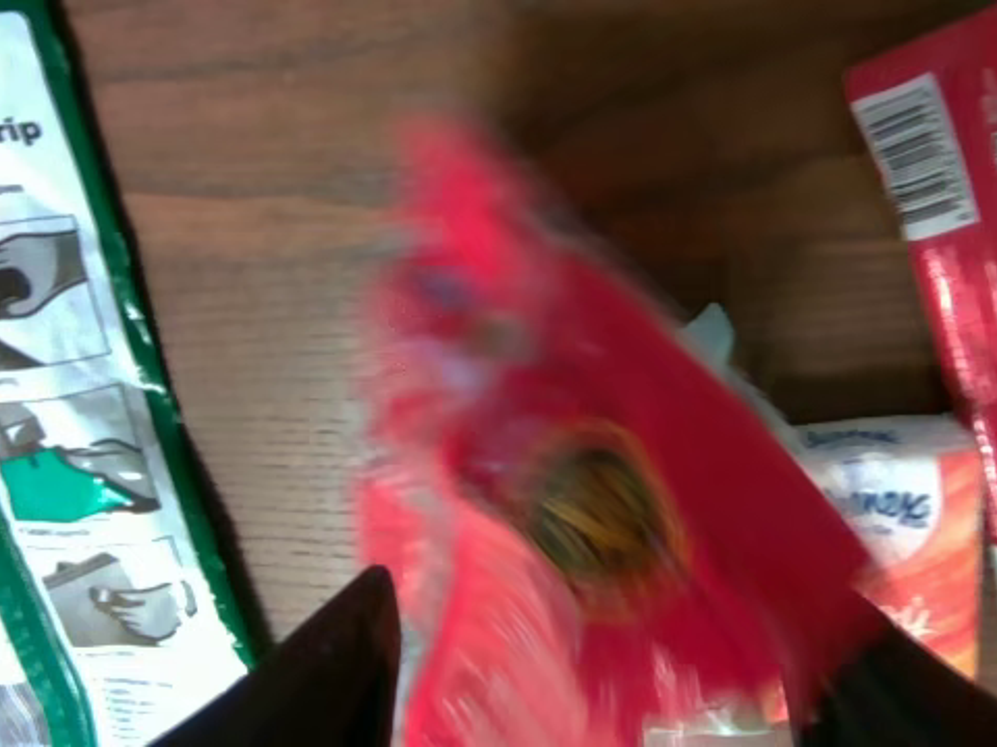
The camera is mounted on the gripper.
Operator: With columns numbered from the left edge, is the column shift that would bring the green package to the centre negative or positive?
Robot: positive
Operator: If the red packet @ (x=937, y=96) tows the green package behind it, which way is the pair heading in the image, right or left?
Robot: right
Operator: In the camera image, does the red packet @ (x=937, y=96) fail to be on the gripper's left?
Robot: yes
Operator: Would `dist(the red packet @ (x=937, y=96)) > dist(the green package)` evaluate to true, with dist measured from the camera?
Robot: no
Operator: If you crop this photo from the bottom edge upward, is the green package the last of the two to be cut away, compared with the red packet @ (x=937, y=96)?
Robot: no
